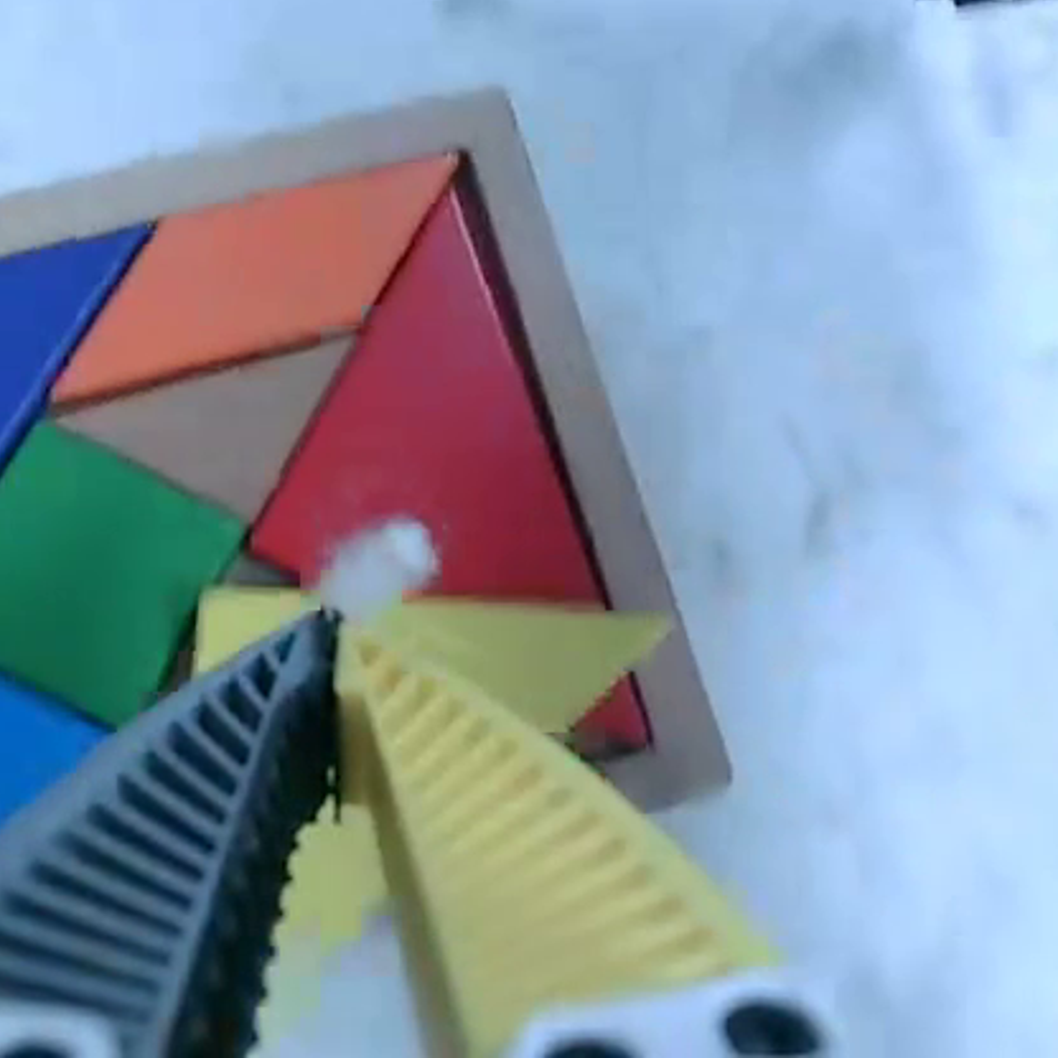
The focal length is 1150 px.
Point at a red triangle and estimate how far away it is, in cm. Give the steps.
Pixel: (428, 423)
Edges: (279, 483), (529, 395)
Size in pixels = √((529 - 279)² + (483 - 395)²) = 265 px
Actual size ≈ 4.2 cm
Distance from the camera = focal length × actual size / size in pixels = 1150 × 4.2 / 265 = 18.2 cm
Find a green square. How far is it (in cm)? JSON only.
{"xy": [85, 563], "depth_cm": 16.8}
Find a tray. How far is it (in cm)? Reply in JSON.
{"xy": [593, 382], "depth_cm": 18.3}
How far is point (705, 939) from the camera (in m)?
0.083
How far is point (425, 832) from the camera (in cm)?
9.5
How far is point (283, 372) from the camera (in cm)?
17.8
